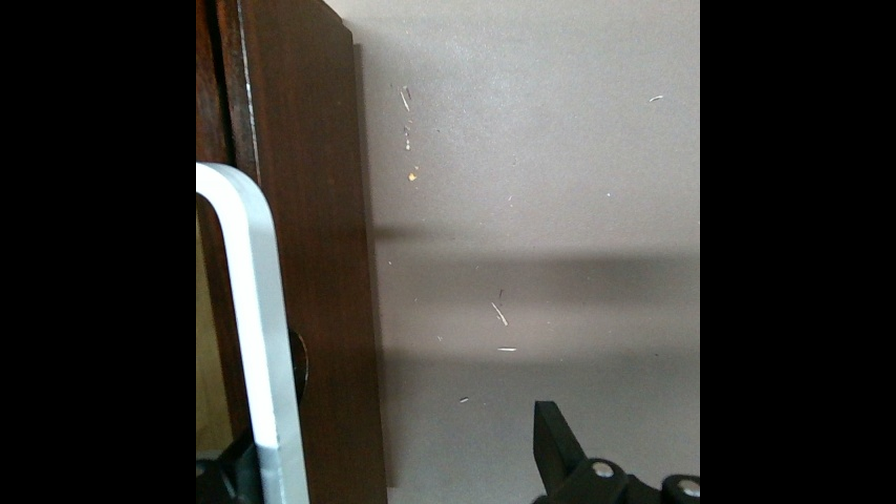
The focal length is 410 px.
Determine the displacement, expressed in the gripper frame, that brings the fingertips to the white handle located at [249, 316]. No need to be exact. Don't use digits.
left: four centimetres / up: five centimetres / back: six centimetres
